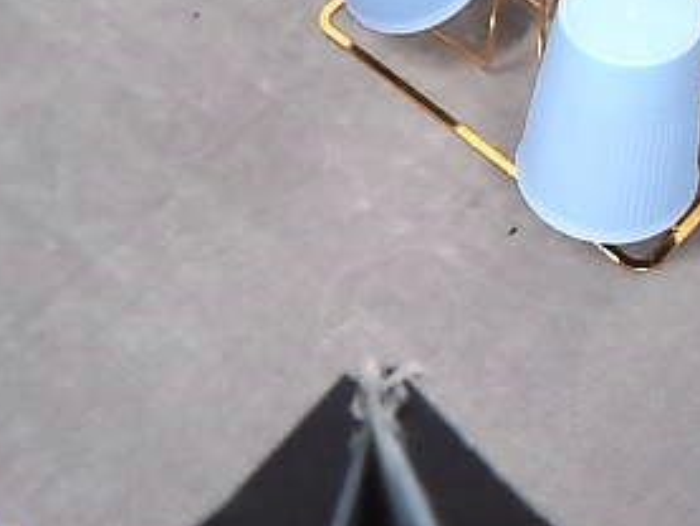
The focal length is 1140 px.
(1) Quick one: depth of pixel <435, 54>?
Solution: Approx. 23.6 inches.
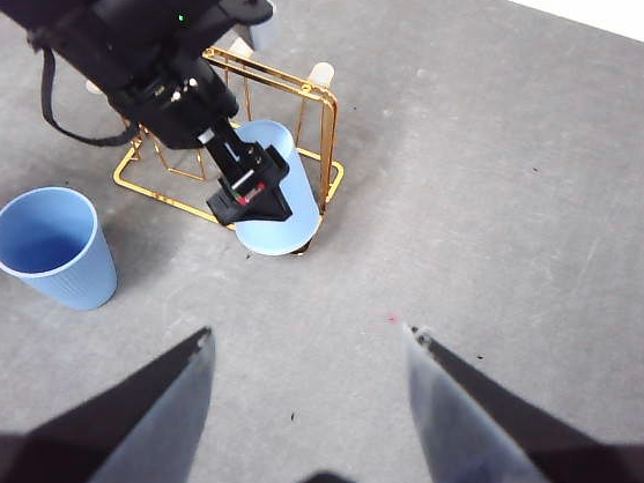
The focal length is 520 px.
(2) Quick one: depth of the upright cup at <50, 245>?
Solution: Approx. 18.8 inches.
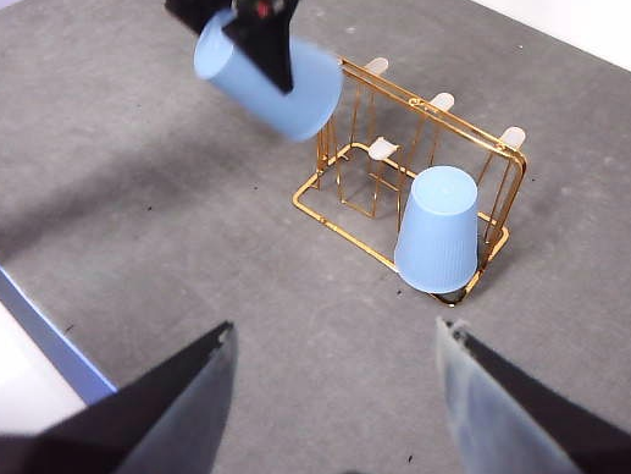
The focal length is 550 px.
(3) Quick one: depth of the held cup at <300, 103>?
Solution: Approx. 18.7 inches.
